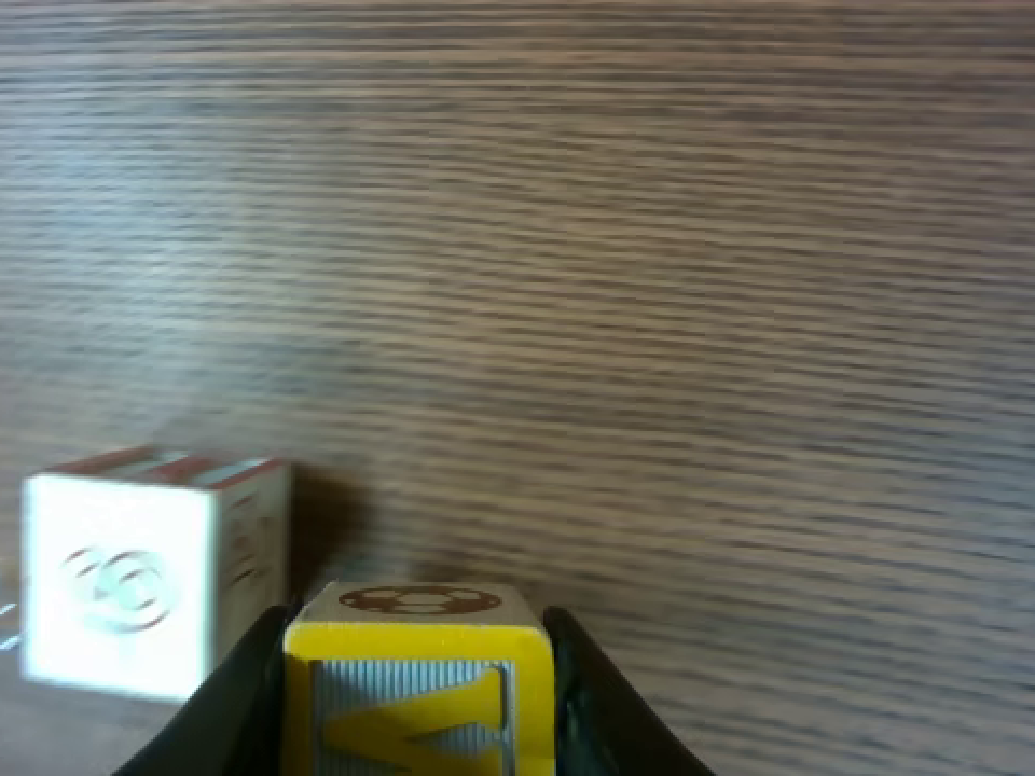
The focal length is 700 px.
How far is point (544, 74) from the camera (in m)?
0.114
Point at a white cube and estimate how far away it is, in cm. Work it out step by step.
Position in the image: (154, 524)
Edge pixels: (24, 568), (284, 581)
Size in the image = √((284 − 24)² + (581 − 568)²) = 260 px
True size ≈ 3.9 cm
Depth = focal length × true size / size in the image = 700 × 3.9 / 260 = 10.5 cm
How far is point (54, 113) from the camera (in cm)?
13.0
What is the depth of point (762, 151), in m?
0.109
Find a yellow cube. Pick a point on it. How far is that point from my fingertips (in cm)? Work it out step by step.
Where the fingertips would meet: at (421, 642), depth ≈ 9.5 cm
Yellow cube: at (417, 658), depth ≈ 7.4 cm
Forward = object depth − fingertip depth = 7.4 − 9.5 = -2.1 cm
Right of the fingertips ≈ 0.0 cm
Down from the fingertips ≈ -0.6 cm
Distance = √(forward² + right² + down²) = √((-2.1)² + 0.0² + (-0.6)²) = 2.2 cm
